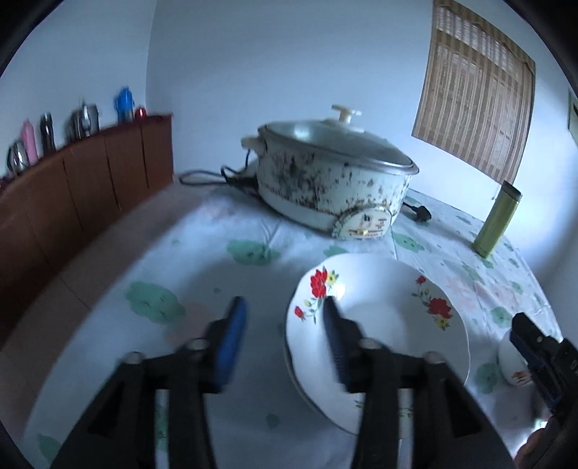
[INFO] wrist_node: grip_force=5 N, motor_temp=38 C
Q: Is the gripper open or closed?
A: The gripper is open.
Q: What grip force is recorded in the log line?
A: The recorded grip force is 5 N.
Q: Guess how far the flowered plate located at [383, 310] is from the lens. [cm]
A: It's roughly 20.3 cm from the lens.
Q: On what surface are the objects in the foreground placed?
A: A table with a leaf-patterned covering
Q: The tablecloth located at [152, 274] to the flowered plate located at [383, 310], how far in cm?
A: roughly 24.9 cm
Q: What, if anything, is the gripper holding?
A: Nothing
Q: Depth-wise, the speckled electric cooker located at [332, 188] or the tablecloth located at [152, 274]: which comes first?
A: Closer: the tablecloth
